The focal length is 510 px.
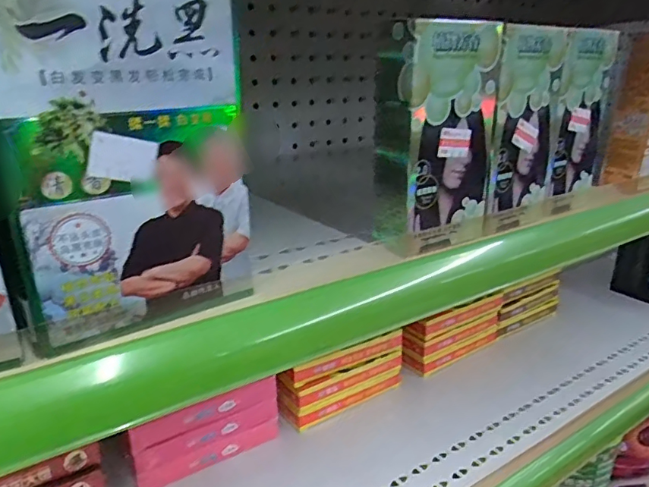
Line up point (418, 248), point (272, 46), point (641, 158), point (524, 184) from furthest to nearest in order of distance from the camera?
point (272, 46) > point (641, 158) > point (524, 184) > point (418, 248)

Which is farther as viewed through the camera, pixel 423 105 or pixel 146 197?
pixel 423 105

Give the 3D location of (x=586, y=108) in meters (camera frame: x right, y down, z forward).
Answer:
(0.179, -0.092, 0.344)

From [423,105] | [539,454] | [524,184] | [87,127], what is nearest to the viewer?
[87,127]

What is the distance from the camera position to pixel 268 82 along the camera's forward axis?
23.21 inches

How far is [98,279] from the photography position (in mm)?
195

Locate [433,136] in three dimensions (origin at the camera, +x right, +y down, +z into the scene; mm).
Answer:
(57, -56, 267)

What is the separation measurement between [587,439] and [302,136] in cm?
45.6

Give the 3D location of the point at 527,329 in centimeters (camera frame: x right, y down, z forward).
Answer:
(28.5, 12.1, 70.0)

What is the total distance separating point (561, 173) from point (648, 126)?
110 mm

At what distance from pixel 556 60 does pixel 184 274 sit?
252mm

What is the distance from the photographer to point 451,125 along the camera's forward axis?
0.271m

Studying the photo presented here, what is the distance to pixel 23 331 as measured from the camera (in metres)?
0.186

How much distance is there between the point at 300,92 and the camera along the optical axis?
613 mm

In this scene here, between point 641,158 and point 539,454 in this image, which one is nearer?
point 641,158

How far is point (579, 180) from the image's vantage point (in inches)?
14.37

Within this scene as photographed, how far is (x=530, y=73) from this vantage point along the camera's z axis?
0.979 ft

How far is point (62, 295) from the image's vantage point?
0.620 feet

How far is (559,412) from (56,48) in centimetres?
54.2

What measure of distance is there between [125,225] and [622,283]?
0.933 meters

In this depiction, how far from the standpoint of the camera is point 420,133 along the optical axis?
26.1 centimetres

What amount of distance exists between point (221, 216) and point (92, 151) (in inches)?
2.23
